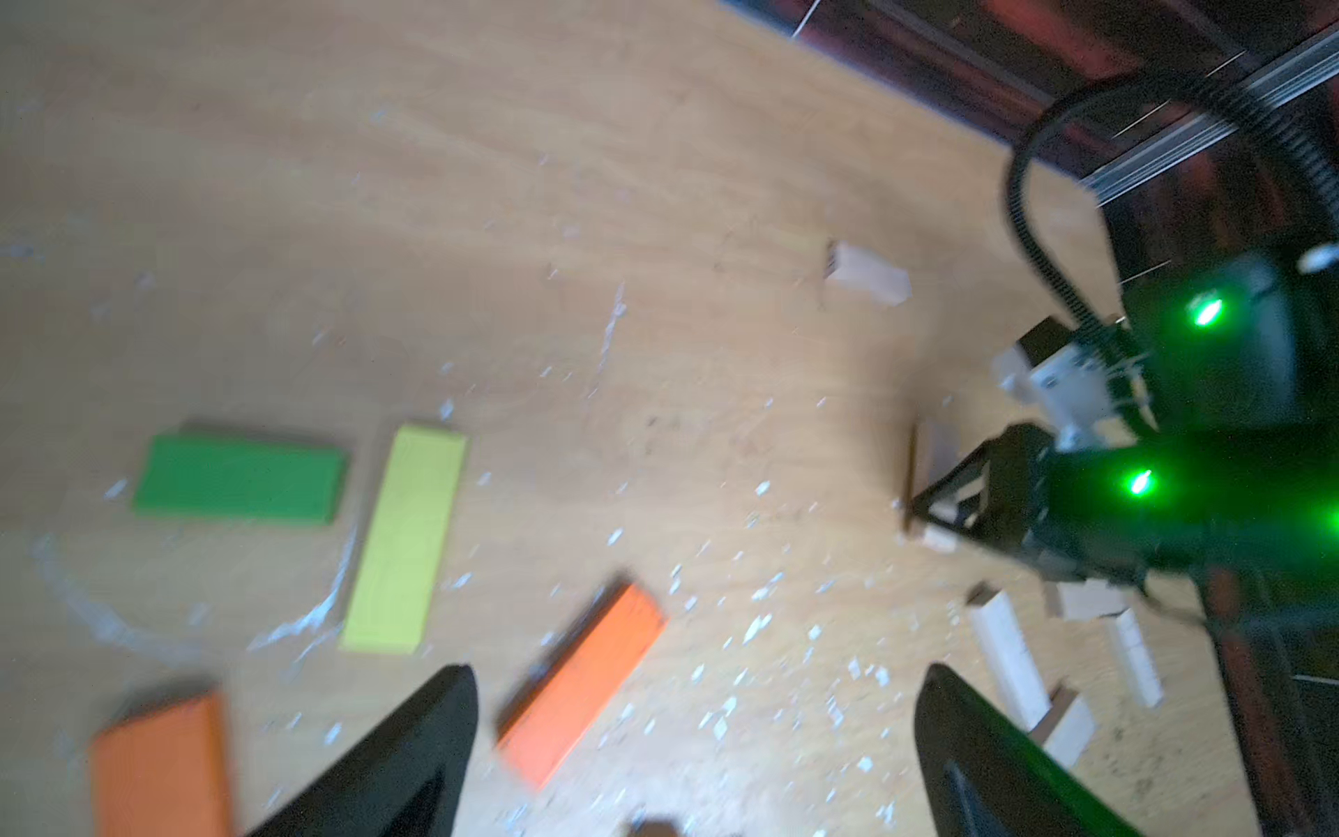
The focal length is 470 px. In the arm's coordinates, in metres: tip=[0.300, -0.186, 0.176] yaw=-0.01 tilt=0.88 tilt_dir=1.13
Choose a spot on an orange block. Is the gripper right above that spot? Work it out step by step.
Orange block: pixel (581, 689)
Where the gripper would land: (538, 624)
Gap right in the image ~ 0.020 m
Gap up in the image ~ -0.027 m
Image right, in the arm's axes = (cos(yaw), sin(yaw)) = (cos(-0.01), sin(-0.01)) = (1.000, -0.010)
Image up, in the arm's axes = (-sin(yaw), cos(yaw)) = (0.010, 1.000)
Move = gap right * image right + gap up * image up = 0.020 * (1.000, -0.010) + (-0.027) * (0.010, 1.000) = (0.020, -0.027) m
New position = tip + move = (0.300, -0.186) + (0.020, -0.027) = (0.320, -0.213) m
Length of the move = sqrt(0.020**2 + (-0.027)**2) = 0.034 m
Lined up (within 0.02 m)? 0.034 >= 0.02, so no
